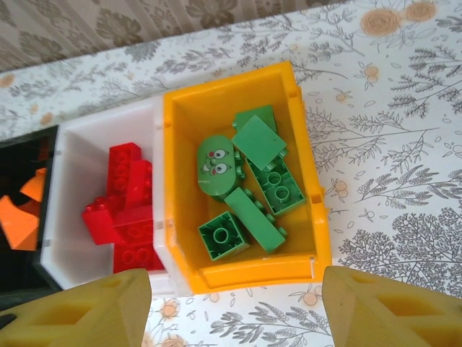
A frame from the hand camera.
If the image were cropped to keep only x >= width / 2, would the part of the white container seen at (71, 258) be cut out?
Yes.
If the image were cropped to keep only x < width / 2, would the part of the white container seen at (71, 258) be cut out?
No.
